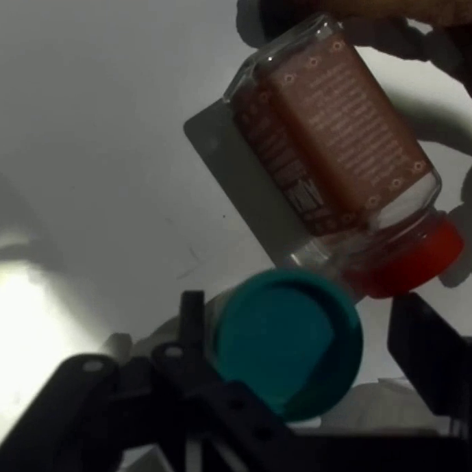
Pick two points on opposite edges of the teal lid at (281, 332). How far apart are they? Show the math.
Physical span ≈ 5.2 cm
Edge pixels: (229, 296), (353, 382)
Span in the image = √((353 - 229)² + (382 - 296)²) = 151 px
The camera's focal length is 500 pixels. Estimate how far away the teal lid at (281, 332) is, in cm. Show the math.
Depth = focal length · physical span / span in the image = 500 · 5.2 / 151 = 17.2 cm
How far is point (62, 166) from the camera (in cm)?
20.8
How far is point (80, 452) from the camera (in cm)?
9.3
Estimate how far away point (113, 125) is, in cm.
21.3
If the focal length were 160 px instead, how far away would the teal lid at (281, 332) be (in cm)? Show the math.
Depth = focal length · physical span / span in the image = 160 · 5.2 / 151 = 5.5 cm
